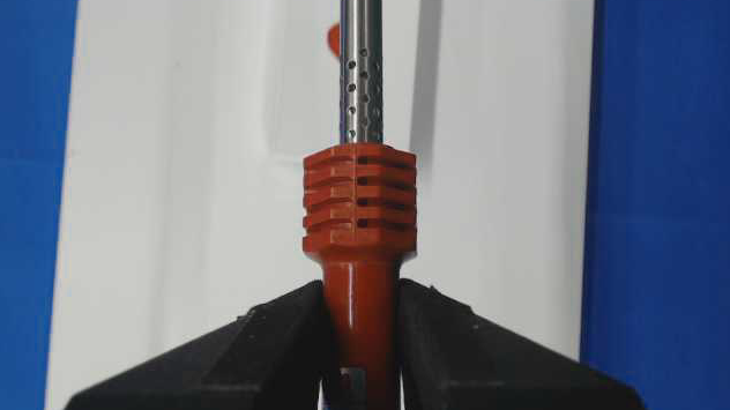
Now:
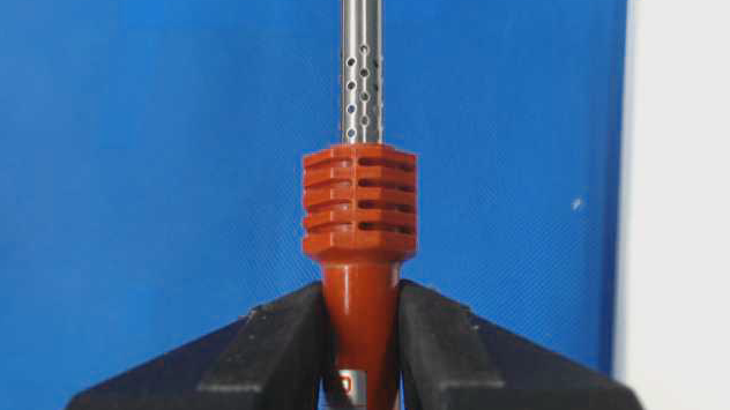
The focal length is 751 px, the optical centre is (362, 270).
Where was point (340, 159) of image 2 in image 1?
moved
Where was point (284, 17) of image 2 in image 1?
out of view
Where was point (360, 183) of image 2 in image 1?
moved
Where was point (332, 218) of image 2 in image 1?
moved
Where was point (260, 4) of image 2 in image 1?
out of view
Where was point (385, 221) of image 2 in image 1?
moved
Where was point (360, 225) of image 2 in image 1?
moved
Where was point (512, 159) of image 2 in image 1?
out of view
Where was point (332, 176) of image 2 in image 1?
moved
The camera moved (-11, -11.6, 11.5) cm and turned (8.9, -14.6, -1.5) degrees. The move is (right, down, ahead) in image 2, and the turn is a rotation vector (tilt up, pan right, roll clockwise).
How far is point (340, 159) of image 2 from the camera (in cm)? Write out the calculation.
Match in image 1: it moved, so can't triangulate
Estimated depth ~ 15.3 cm
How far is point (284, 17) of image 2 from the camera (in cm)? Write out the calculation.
Match in image 1: out of view, so can't triangulate
Estimated depth ~ 28.6 cm
